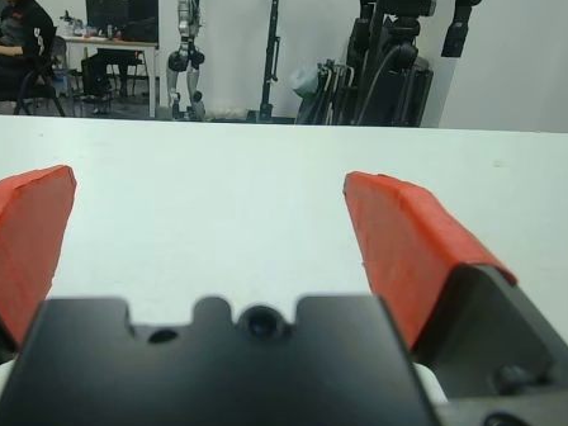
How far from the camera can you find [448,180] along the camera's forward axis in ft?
1.567

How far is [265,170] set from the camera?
455 mm

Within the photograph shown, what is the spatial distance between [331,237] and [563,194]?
0.300 meters

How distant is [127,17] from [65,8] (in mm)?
845

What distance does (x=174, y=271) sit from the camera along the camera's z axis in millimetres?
248

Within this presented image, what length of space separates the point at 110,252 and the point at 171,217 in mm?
72

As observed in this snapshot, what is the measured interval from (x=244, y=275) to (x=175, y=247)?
0.059 metres

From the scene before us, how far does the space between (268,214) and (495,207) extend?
224 mm

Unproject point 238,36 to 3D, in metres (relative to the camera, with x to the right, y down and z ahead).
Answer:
(-0.381, -1.505, 3.234)

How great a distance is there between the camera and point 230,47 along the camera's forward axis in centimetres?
326.8

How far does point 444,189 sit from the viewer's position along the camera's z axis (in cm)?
44.5

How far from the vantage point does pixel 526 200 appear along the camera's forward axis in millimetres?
436

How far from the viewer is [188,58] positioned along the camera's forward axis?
3093 mm

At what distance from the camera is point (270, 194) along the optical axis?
0.388 m

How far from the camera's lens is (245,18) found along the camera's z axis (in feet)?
10.415

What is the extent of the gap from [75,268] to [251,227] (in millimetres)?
142

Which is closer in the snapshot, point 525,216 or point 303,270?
point 303,270

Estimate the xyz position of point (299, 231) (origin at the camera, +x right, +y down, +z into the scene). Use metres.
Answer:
(0.012, 0.015, 0.321)

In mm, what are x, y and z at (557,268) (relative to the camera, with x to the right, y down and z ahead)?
(193, 40, 311)

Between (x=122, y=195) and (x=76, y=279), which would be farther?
(x=122, y=195)
